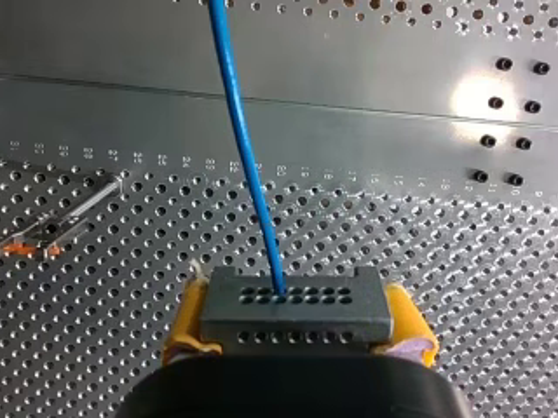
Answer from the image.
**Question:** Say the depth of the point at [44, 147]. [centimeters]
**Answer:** Roughly 43.8 centimeters from the viewpoint.

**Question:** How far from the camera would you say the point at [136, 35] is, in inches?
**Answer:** It's roughly 16.3 inches from the lens.

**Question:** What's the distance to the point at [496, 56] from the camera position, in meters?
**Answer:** Close to 0.416 meters.

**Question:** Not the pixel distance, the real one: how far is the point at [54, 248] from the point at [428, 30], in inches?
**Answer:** The distance is about 12.3 inches.

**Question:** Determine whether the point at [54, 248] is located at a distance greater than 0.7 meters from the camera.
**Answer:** No.

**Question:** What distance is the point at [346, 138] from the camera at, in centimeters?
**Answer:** That's 43.4 centimeters.

